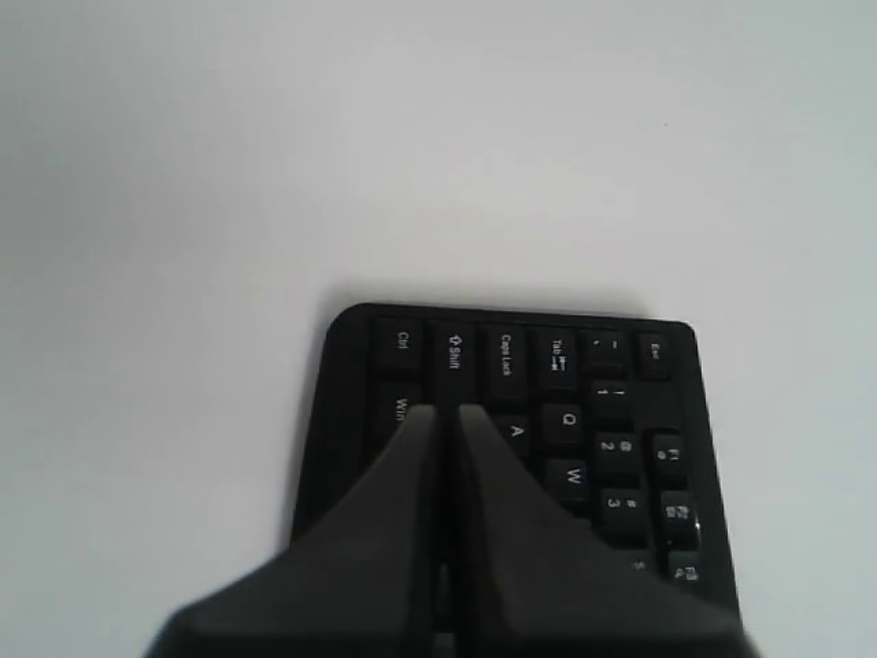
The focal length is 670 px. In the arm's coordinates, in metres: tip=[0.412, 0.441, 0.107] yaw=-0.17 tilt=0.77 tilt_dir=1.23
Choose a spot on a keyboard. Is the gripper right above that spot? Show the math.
Keyboard: pixel (595, 398)
Spot straight below the gripper: (376, 535)
Gap right in the image ≈ 0.073 m
Gap up in the image ≈ 0.047 m
Image right, in the arm's axes = (cos(yaw), sin(yaw)) = (cos(-0.17), sin(-0.17)) = (0.986, -0.169)
Image up, in the arm's axes = (-sin(yaw), cos(yaw)) = (0.169, 0.986)
Move = gap right * image right + gap up * image up = 0.073 * (0.986, -0.169) + 0.047 * (0.169, 0.986) = (0.080, 0.034) m
Target = tip + move = (0.412, 0.441) + (0.080, 0.034) = (0.492, 0.475) m
Distance to move = sqrt(0.080^2 + 0.034^2) = 0.087 m
Lined up (within 0.02 m)? 0.087 >= 0.02, so no
